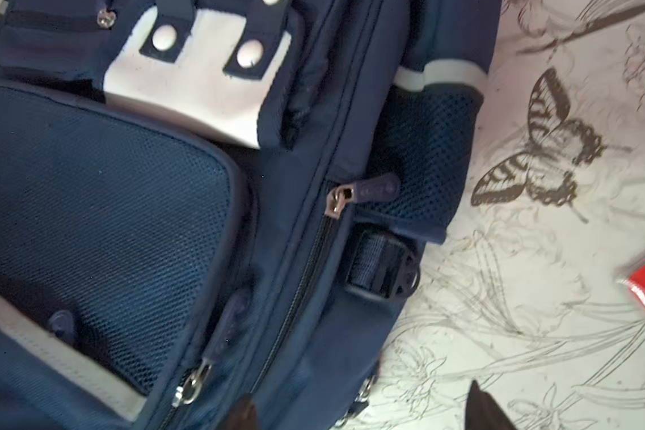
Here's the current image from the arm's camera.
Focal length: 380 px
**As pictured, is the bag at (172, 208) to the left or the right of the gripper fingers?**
Left

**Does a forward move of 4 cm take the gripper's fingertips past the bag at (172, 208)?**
No

